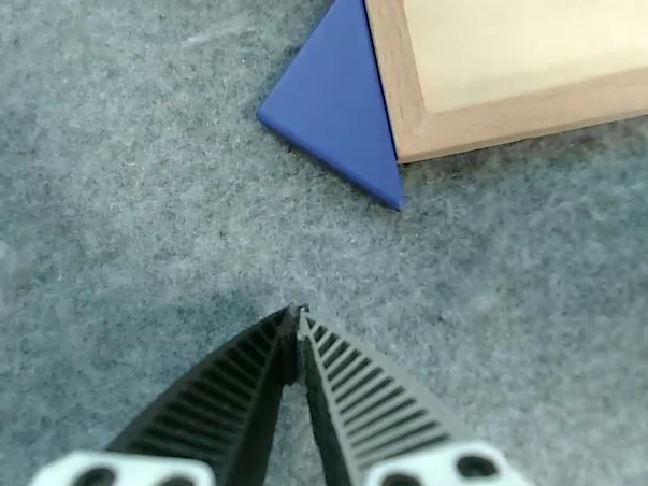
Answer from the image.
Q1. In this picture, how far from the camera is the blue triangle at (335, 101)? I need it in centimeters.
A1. 12.8

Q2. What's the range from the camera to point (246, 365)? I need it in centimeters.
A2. 10.5

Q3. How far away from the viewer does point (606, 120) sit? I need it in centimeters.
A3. 12.4

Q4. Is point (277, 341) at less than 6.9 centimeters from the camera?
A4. No

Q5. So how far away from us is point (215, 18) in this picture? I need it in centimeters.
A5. 14.2

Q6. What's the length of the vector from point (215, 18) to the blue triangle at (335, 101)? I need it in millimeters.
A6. 47

